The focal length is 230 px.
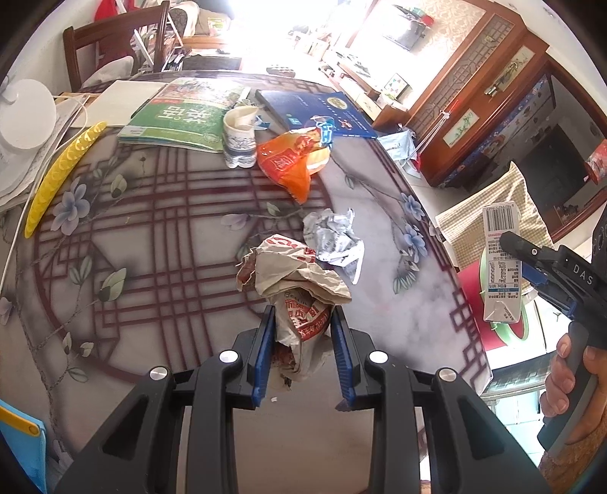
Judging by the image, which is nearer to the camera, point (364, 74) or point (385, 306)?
point (385, 306)

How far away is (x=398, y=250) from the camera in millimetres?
343

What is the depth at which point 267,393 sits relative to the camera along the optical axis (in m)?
0.192

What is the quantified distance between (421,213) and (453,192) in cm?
265.5

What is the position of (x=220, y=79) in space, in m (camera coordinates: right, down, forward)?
(-0.200, -0.426, 0.417)

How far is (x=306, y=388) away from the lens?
20.7cm

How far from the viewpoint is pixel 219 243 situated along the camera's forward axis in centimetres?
24.4

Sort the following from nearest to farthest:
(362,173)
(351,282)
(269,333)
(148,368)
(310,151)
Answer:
(269,333) < (148,368) < (351,282) < (310,151) < (362,173)

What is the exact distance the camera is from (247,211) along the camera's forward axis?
0.276 m

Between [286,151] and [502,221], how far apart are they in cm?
27.8

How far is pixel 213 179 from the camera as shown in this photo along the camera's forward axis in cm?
27.9

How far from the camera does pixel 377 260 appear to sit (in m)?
0.317

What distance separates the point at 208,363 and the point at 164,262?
181 mm

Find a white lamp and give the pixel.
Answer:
(23, 114)

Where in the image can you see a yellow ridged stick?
(57, 175)

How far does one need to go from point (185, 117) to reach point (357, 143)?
1.154 ft

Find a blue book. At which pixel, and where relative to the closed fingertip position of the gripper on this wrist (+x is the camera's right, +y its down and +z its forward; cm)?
(310, 110), offset (1.6, -35.4, 31.1)

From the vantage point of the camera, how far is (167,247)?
21.8 centimetres

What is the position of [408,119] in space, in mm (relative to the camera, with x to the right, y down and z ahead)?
(1199, -1563, 2152)

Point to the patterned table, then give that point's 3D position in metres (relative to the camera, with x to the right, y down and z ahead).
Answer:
(171, 236), at (-0.145, -0.022, 0.225)

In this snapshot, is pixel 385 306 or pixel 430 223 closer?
pixel 385 306

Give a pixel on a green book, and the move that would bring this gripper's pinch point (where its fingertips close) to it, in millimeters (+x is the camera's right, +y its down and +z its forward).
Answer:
(182, 114), offset (-202, -271, 168)

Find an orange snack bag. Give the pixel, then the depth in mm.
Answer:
(288, 163), 295 mm
